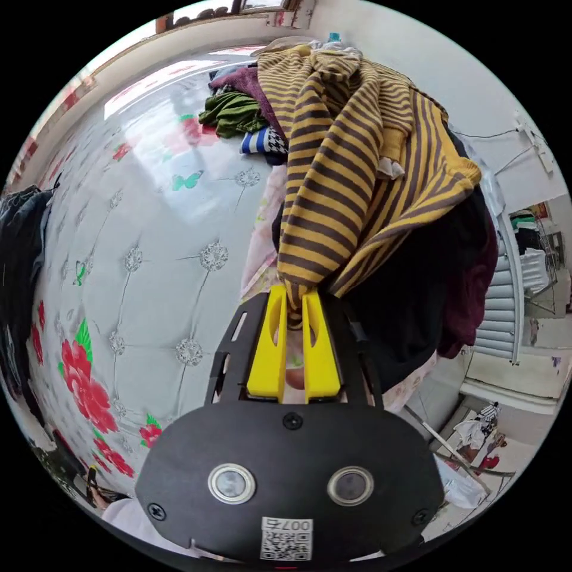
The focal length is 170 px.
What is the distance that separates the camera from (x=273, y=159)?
0.716 feet
